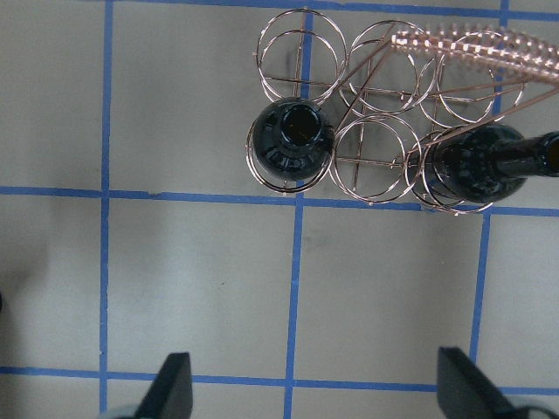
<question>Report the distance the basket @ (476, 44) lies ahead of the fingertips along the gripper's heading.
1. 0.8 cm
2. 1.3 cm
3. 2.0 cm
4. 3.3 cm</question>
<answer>4.</answer>
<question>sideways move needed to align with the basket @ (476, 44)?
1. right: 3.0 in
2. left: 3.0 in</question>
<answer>1.</answer>
